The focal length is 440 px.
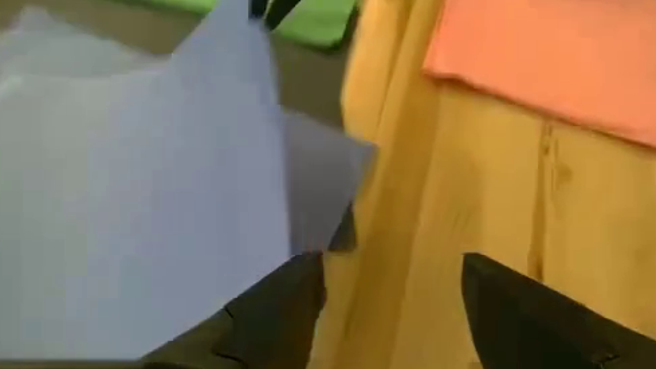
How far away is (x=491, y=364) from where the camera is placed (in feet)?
0.283

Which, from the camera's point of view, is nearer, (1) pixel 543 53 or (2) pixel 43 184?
(2) pixel 43 184

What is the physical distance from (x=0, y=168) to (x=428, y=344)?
0.300 m

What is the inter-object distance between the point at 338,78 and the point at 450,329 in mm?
217

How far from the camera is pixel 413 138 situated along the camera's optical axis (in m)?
0.340

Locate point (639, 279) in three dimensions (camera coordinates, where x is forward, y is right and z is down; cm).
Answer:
(29.0, 21.8, 6.7)

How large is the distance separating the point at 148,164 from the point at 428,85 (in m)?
0.233

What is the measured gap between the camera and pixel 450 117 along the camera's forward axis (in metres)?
0.356

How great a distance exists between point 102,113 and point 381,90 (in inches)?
8.48

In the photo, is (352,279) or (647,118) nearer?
(352,279)

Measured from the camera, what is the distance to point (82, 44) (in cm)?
36.1

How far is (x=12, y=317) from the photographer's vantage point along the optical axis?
0.811ft

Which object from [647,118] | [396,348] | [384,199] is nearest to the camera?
[396,348]

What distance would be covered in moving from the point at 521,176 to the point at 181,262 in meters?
0.253

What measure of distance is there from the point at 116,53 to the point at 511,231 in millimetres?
337

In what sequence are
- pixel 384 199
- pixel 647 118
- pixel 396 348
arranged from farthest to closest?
pixel 647 118
pixel 384 199
pixel 396 348

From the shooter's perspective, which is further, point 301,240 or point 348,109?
point 348,109

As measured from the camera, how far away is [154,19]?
1.263ft

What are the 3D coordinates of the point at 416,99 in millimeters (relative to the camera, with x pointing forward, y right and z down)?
(363, 74, -70)

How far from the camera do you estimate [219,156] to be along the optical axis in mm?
315

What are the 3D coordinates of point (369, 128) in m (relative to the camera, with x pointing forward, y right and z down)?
(0.342, 0.033, -0.044)

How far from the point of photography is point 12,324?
24.5 cm

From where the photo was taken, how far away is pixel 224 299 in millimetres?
261
